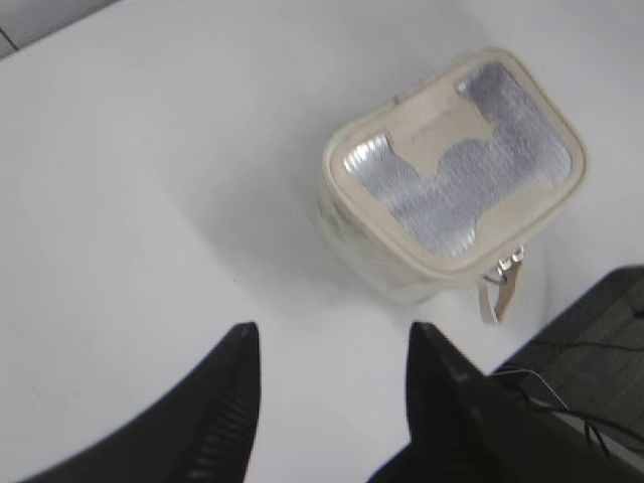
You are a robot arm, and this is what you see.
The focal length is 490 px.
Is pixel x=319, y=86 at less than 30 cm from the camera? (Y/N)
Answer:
N
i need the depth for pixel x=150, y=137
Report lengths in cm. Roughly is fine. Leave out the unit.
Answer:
51
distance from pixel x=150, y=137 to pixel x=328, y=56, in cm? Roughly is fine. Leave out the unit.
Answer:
21
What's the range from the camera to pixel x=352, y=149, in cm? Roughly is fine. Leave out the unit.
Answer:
36
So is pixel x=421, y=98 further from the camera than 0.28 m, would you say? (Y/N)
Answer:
Y
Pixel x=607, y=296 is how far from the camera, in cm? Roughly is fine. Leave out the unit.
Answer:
126
